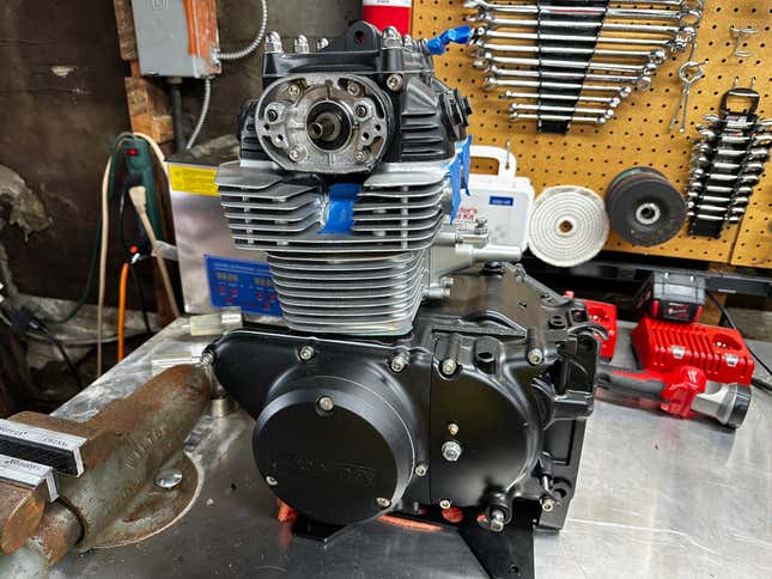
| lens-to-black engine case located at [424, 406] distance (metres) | 0.692 |
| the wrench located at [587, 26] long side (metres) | 0.344 |
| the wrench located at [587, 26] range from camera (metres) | 1.024 |
